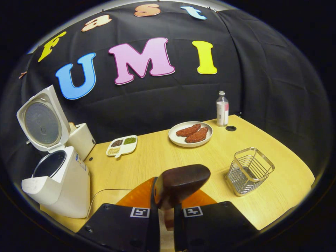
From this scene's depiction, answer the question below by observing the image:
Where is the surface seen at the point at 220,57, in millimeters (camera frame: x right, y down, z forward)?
(403, -592, 628)

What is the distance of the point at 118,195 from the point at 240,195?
1.160 feet

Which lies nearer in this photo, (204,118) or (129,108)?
(129,108)

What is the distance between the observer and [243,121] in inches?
21.80

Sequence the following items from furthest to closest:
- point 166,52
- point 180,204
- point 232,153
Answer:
point 166,52
point 232,153
point 180,204

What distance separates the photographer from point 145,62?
0.552 meters

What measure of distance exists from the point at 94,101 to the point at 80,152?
0.359 meters

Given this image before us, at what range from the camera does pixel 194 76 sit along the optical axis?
0.652 meters

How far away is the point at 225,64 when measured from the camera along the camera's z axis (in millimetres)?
658

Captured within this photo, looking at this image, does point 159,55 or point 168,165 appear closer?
point 168,165

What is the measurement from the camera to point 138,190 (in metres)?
0.103

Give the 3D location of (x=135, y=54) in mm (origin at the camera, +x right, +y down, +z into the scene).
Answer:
(-187, -485, 517)

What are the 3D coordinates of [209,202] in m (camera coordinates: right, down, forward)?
(0.041, 0.082, 0.077)

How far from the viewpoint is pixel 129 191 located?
10.98 inches

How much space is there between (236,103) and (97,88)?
1.050m

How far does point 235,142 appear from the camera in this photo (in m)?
0.406

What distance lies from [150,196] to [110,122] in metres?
0.663

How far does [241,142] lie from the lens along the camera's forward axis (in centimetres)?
39.0

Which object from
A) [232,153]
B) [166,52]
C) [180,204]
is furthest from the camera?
[166,52]

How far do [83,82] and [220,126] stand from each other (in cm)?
86.3

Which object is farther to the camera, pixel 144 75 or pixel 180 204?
pixel 144 75

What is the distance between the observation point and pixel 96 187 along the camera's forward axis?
28.9 cm

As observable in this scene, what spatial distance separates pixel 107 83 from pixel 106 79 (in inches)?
1.26
